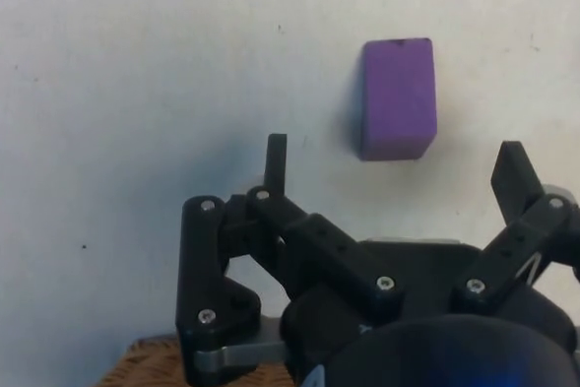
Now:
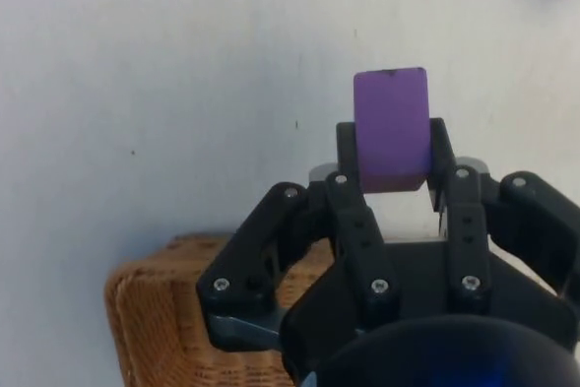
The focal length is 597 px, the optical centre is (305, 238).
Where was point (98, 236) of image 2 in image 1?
[39, 341]
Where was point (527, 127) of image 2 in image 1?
hidden
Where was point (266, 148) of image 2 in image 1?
hidden
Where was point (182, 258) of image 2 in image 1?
out of view
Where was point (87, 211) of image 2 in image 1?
[23, 314]
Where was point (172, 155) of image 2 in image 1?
[134, 251]
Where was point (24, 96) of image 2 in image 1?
out of view
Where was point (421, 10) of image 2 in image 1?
[460, 87]
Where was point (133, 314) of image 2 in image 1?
out of view
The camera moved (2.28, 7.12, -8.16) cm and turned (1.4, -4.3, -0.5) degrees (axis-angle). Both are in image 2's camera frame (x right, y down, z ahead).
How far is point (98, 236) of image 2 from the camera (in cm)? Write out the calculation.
Same point in image 1: (39, 341)
Lens distortion: small
Without the rotation = (39, 341) rotated by (-1.4, 4.3, 0.5) degrees = (89, 351)
Disparity in y = 351 − 236 = 115 px
Pixels from centre = 351 − 238 = 113 px
Depth = (focal length × move down − pixels from centre × move ahead) / disparity = (597 × 7.12 − 113 × (-8.16)) / 115 = (4250.64 − (-922.08)) / 115 = 5172.72 / 115 = 45.0 cm
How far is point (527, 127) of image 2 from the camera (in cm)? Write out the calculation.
Same point in image 1: hidden, so can't triangulate
Depth by eye ≈ 38.8 cm
